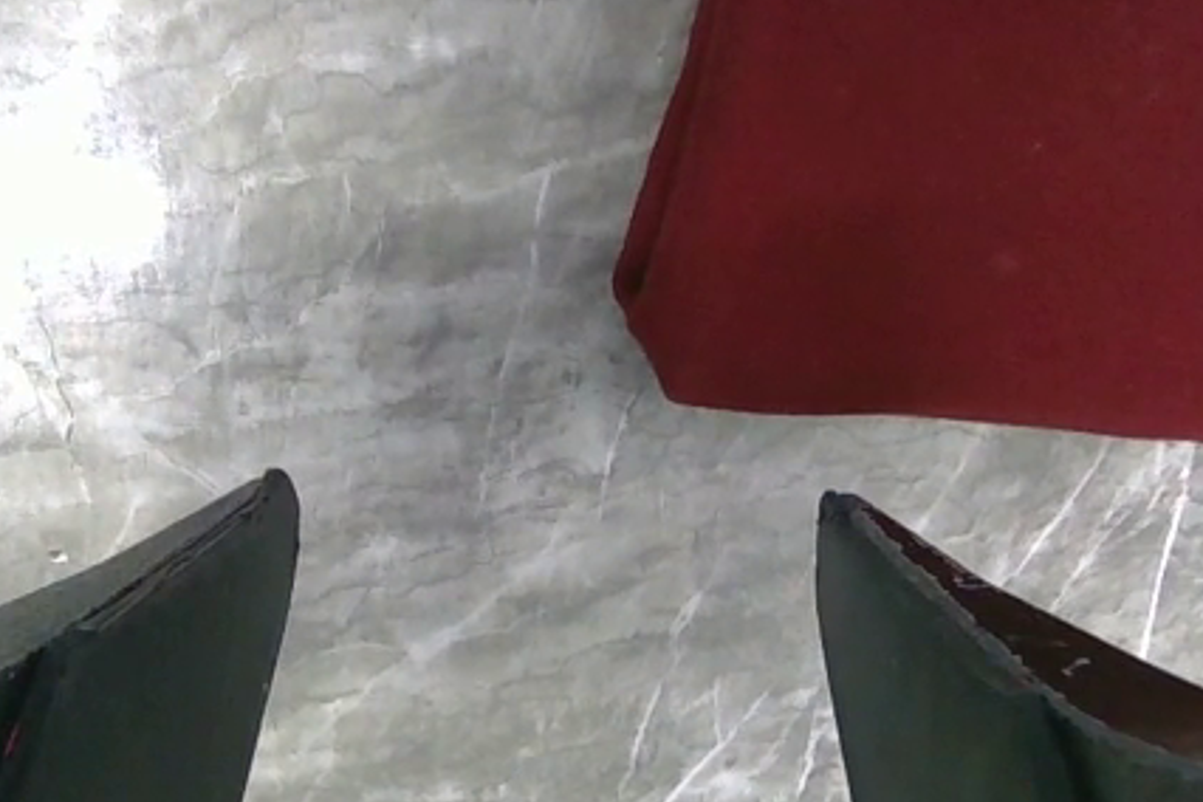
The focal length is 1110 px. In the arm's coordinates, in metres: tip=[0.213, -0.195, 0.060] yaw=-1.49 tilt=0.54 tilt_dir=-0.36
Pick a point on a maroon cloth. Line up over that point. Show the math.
Maroon cloth: pixel (1088, 111)
Spot straight below the gripper: (494, 369)
Offset right in the image: about 0.103 m
Offset up in the image: about 0.044 m
Image right, in the arm's axes = (cos(yaw), sin(yaw)) = (cos(-1.49), sin(-1.49)) = (0.081, -0.997)
Image up, in the arm's axes = (-sin(yaw), cos(yaw)) = (0.997, 0.081)
Move = offset right * image right + offset up * image up = 0.103 * (0.081, -0.997) + 0.044 * (0.997, 0.081) = (0.052, -0.099) m
Goal = tip + move = (0.213, -0.195) + (0.052, -0.099) = (0.265, -0.294) m
Length of the move = sqrt(0.052^2 + (-0.099)^2) = 0.112 m
Lined up before moving (within 0.02 m)? 0.112 >= 0.02, so no
